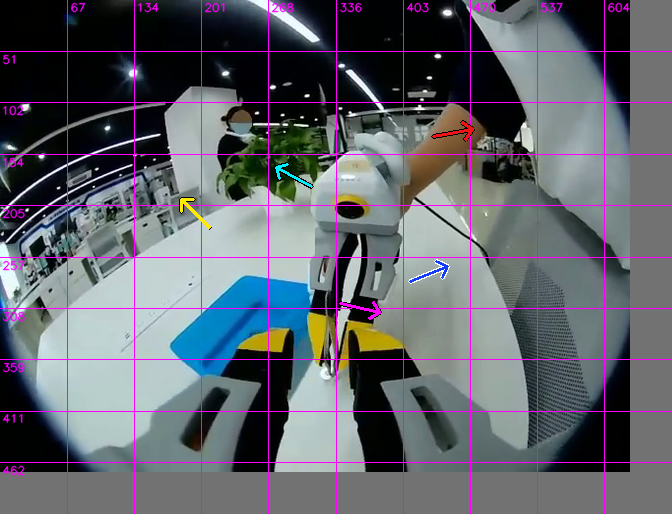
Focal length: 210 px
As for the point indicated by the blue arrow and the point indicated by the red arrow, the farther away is the point indicated by the blue arrow.
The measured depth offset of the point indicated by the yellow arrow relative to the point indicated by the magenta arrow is 1.855 meters.
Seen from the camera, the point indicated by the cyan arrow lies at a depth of 0.633 meters.
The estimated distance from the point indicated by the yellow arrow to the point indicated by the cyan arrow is 2.153 meters.
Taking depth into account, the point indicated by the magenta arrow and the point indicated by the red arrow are 0.287 meters apart.
